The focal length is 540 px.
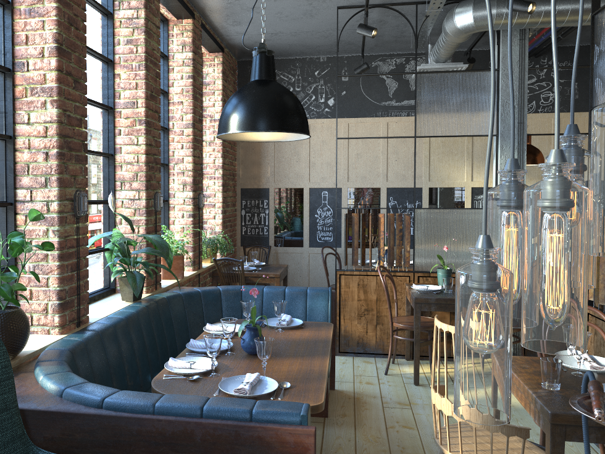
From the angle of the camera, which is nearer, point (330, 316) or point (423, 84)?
point (330, 316)

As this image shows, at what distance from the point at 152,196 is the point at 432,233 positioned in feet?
8.66

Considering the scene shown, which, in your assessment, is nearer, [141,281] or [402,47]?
[141,281]

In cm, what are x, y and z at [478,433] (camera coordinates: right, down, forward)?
(81, 95, 261)

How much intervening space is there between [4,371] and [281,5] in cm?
427

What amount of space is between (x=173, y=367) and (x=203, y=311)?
137 centimetres

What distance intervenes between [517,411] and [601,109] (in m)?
3.74

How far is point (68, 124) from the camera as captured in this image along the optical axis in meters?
2.75

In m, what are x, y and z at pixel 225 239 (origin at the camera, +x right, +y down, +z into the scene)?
(-0.92, 0.16, 6.47)

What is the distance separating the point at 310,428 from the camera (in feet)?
5.80

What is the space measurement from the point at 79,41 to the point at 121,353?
1.74 meters

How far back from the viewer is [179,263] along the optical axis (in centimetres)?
464

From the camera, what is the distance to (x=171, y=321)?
381cm

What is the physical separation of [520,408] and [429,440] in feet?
3.18

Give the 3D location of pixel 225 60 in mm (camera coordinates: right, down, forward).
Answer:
(-916, -1977, 6360)

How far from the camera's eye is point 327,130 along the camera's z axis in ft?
22.8

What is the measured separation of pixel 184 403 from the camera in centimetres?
186

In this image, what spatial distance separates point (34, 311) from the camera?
2721mm

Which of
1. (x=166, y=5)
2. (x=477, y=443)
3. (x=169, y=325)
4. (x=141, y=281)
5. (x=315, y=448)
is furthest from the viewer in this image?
(x=166, y=5)

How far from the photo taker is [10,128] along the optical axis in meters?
2.66

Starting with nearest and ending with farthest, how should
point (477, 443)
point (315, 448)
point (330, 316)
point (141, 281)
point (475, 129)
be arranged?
point (315, 448) < point (477, 443) < point (141, 281) < point (330, 316) < point (475, 129)

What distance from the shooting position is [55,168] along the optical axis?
8.76 feet
